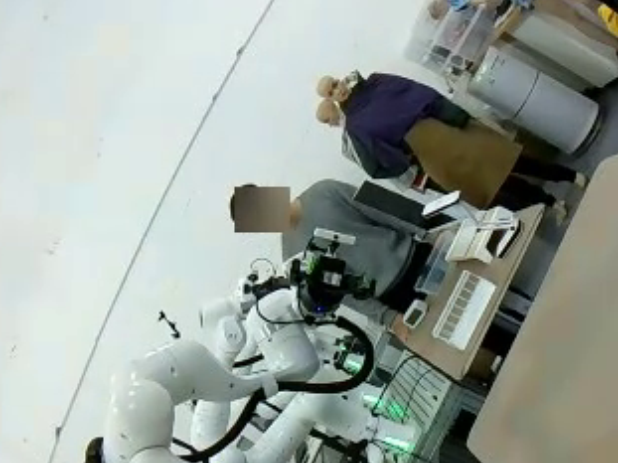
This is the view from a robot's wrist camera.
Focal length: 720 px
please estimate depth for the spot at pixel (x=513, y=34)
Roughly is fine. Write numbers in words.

three hundred seventy-eight centimetres

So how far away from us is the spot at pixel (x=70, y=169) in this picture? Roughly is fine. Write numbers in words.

four hundred one centimetres

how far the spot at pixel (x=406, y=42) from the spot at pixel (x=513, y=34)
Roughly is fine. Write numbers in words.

sixty-three centimetres

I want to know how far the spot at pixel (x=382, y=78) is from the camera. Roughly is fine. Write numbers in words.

three hundred seventy-five centimetres

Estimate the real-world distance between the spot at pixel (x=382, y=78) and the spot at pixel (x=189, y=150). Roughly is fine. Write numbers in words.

one hundred fifteen centimetres

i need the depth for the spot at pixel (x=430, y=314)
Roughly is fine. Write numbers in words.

two hundred fifty-seven centimetres

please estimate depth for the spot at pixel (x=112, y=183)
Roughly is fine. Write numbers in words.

four hundred three centimetres

